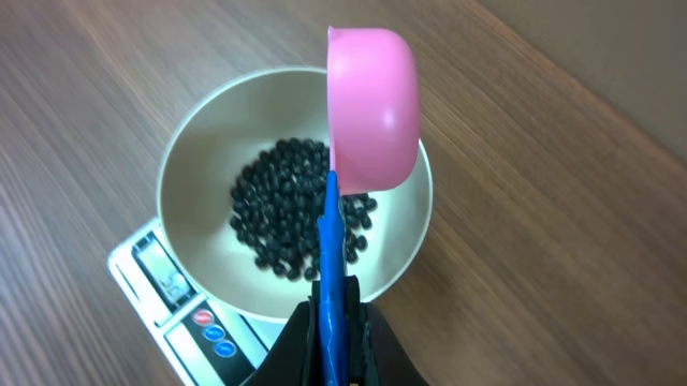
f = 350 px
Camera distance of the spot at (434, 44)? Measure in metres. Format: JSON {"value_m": 0.387}
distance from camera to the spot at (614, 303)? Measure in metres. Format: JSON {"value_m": 0.297}
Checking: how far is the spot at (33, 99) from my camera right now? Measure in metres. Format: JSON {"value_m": 0.344}
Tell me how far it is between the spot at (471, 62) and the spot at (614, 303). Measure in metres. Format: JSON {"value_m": 0.269}
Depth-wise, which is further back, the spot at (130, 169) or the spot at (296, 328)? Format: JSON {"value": "spot at (130, 169)"}
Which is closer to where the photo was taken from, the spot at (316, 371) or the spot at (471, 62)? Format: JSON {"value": "spot at (316, 371)"}
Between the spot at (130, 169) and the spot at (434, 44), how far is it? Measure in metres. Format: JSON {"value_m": 0.340}
